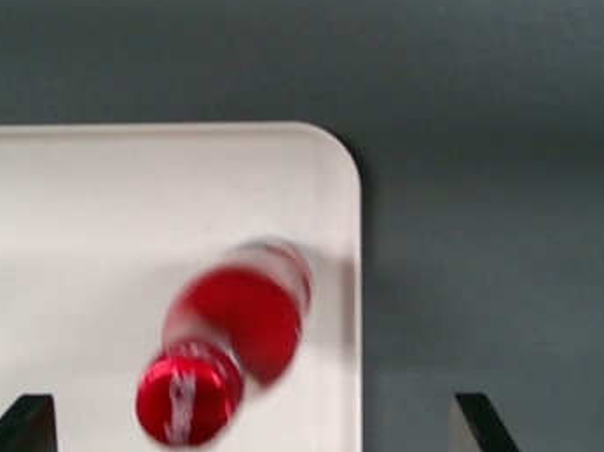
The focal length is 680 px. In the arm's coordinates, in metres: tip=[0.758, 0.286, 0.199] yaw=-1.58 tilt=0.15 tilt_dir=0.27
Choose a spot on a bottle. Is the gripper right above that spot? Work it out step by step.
Bottle: at (236, 318)
Spot straight below the gripper: (271, 334)
Error right in the picture: about -0.012 m
Error up in the picture: about 0.007 m
Picture right, in the arm's axes = (cos(yaw), sin(yaw)) = (cos(-1.58), sin(-1.58)) = (-0.009, -1.000)
Picture up, in the arm's axes = (-sin(yaw), cos(yaw)) = (1.000, -0.009)
Move = error right * picture right + error up * picture up = -0.012 * (-0.009, -1.000) + 0.007 * (1.000, -0.009) = (0.007, 0.012) m
Target = tip + move = (0.758, 0.286) + (0.007, 0.012) = (0.765, 0.298) m
Distance to move = sqrt(0.007^2 + 0.012^2) = 0.014 m
Lined up (within 0.02 m)? 0.014 < 0.02, so yes
